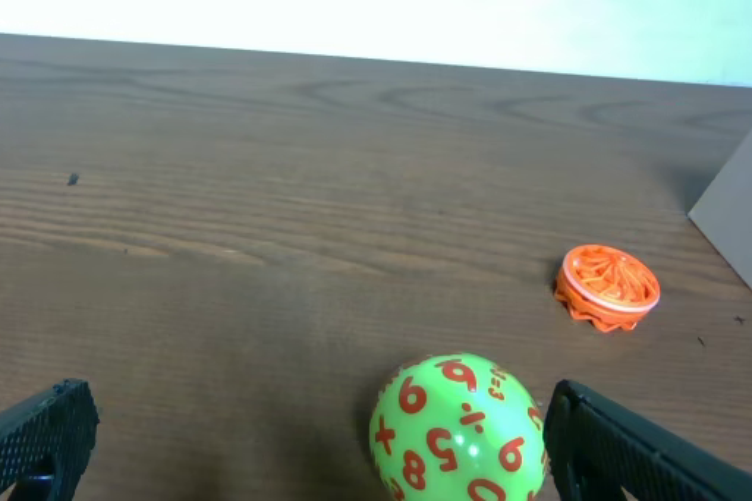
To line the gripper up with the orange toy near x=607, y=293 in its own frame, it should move 16.3 cm right and 7.1 cm down.
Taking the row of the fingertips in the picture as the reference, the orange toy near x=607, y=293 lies above it.
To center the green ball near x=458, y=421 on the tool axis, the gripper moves 4.9 cm right and 5.2 cm down.
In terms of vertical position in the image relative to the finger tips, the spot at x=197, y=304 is further up.
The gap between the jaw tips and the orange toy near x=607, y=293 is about 23.4 cm.
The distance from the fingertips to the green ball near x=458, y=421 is 8.4 cm.
